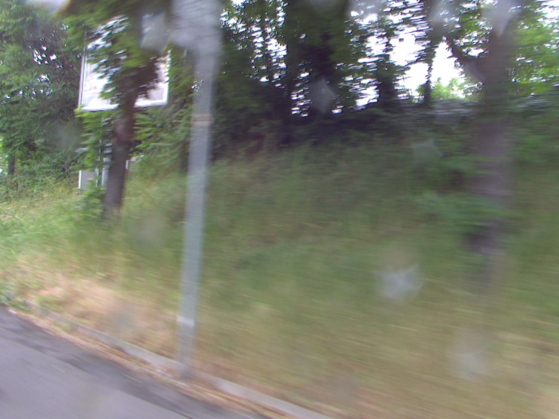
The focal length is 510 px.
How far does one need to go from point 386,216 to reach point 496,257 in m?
2.76

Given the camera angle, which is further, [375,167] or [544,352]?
[375,167]

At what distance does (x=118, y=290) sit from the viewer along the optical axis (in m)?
6.41

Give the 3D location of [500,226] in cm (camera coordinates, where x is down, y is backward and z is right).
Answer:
(14, -452, 200)

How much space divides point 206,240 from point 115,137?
3433 millimetres

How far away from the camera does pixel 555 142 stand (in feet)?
25.1

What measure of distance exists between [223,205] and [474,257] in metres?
5.07

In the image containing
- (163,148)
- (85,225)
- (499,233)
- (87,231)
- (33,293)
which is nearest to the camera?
(499,233)

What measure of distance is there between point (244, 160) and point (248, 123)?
1.16m

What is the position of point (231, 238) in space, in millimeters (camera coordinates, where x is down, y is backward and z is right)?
(436, -8007, -745)

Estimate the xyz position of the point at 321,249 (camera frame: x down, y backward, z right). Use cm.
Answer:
(51, -678, 56)

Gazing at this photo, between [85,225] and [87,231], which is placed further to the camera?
[85,225]

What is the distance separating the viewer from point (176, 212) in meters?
9.73

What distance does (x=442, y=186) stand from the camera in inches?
315

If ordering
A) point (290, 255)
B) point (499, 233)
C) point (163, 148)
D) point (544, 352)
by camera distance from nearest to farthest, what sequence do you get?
point (544, 352), point (499, 233), point (290, 255), point (163, 148)

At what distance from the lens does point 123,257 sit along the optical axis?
677 cm

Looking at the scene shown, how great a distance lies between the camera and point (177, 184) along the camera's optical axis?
424 inches

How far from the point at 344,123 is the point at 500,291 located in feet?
23.6

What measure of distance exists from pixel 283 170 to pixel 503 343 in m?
6.89

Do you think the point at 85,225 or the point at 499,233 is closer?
the point at 499,233

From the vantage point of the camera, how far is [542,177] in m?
6.84

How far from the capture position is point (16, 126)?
19359 mm

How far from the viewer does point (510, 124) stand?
4650mm
